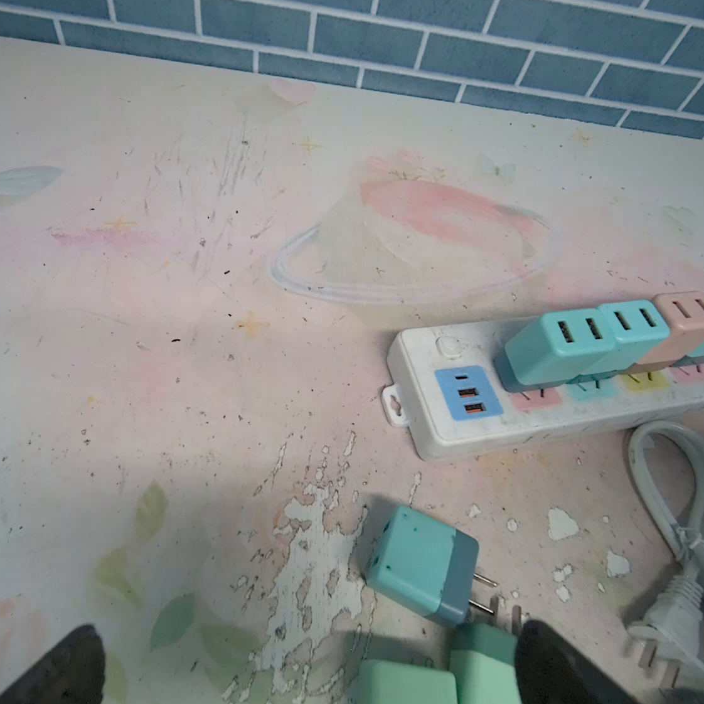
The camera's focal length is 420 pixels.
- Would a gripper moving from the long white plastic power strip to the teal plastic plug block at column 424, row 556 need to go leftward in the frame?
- Yes.
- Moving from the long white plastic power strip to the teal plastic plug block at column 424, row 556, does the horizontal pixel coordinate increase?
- No.
